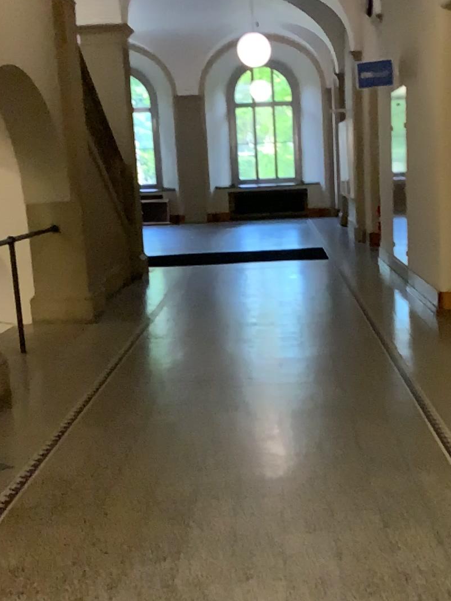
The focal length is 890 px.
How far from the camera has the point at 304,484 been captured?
4045mm

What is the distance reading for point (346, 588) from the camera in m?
3.03

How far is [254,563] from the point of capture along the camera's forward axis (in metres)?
3.27

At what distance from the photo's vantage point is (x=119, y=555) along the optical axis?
3419mm

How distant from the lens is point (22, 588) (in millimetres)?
3188

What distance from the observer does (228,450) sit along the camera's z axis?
179 inches

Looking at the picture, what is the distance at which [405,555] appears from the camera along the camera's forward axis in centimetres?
325

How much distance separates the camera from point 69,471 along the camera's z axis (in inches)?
172
